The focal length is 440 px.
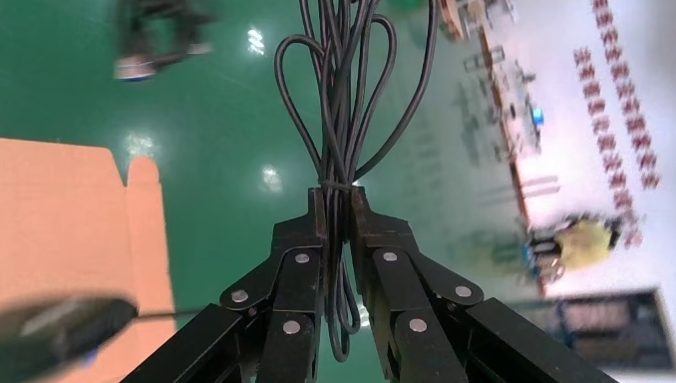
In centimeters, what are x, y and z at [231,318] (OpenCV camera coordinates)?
(-2.3, 2.8, 9.2)

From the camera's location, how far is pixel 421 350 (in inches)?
3.26

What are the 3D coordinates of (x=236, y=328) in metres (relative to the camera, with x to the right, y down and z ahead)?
(-0.022, 0.030, 0.092)

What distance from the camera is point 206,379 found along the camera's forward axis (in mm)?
84

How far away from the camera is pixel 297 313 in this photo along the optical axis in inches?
3.67

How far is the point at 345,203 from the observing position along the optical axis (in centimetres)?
15.2

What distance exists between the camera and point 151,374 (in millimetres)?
76

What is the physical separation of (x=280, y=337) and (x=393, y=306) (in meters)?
0.03

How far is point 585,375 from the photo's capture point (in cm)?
7.9

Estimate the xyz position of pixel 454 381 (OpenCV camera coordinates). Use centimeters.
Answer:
(2.0, 3.3, 7.6)

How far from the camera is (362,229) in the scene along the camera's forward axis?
0.430ft

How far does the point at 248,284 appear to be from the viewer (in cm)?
10.5

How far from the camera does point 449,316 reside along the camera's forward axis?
10.2 cm
